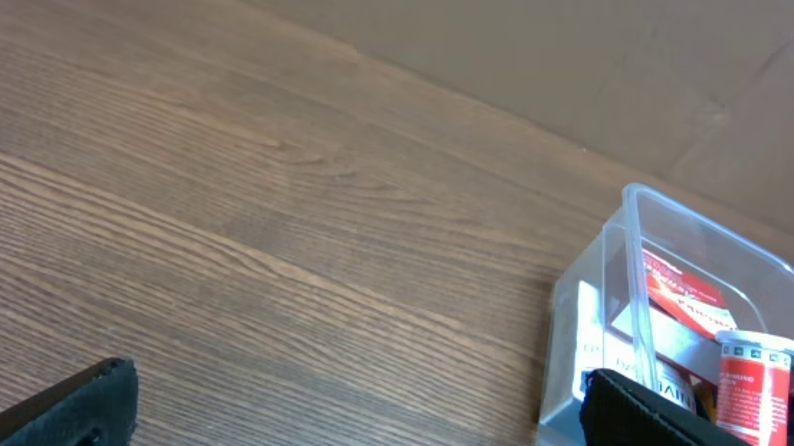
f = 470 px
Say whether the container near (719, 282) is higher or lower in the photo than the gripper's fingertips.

higher

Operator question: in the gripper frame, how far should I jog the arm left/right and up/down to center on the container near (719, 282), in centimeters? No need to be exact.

right by 25 / down by 11

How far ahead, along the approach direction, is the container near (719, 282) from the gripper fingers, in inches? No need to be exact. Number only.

8

